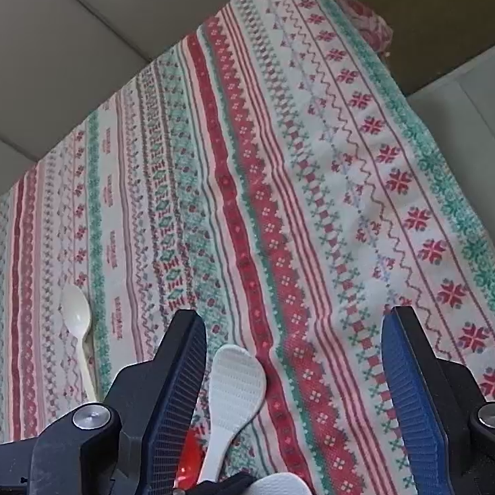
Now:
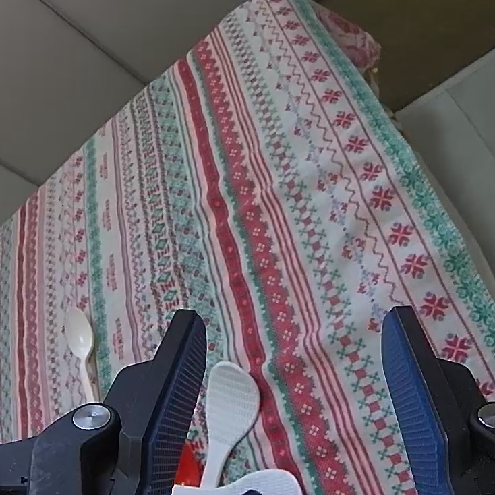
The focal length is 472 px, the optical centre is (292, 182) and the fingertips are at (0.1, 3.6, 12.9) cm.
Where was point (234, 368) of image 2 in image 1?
[240, 351]
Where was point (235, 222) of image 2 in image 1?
[244, 201]
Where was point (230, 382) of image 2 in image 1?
[235, 365]
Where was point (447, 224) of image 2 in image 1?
[466, 210]
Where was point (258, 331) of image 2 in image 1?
[266, 314]
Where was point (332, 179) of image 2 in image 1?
[347, 160]
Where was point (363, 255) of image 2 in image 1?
[378, 238]
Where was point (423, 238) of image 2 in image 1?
[441, 223]
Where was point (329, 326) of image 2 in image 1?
[341, 310]
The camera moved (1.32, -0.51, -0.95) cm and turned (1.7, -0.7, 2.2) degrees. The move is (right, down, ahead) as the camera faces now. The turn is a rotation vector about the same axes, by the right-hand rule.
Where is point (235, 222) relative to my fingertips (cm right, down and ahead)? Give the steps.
In image 1: (244, 201)
Lens distortion: small
Without the rotation = (244, 201) rotated by (-1.7, 0.7, -2.2) degrees = (251, 217)
Shift in x = 251 - 235 = 16 px
Pixels from centre = 251 - 292 = -41 px
Depth = (focal length * move right - pixels from centre * move ahead) / shift = (472 * 1.32 - (-41) * (-0.95)) / 16 = (623.04 - 38.95) / 16 = 584.09 / 16 = 36.5 cm
Right of the camera = (x - centre x) * depth / focal length = (235 - 292) * 36.5 / 472 = -4.4 cm
Down from the camera = (y - centre y) * depth / focal length = (222 - 182) * 36.5 / 472 = 3.1 cm
Offset = (right, down, depth) - fingertips = (-4.4, 3.1, 36.5) - (0.1, 3.6, 12.9) = (-4.5, -0.5, 23.6) cm
Between the fingers? no
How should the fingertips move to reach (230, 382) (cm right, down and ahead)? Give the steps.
In image 1: (235, 365)
Lens distortion: too large to triangulate
Estimated depth ≈ 29.3 cm
Right of the camera ≈ -4.1 cm
Down from the camera ≈ 13.3 cm
Offset = (right, down, depth) - fingertips = (-4.1, 13.3, 29.3) - (0.1, 3.6, 12.9) = (-4.2, 9.7, 16.4) cm
Between the fingers? no
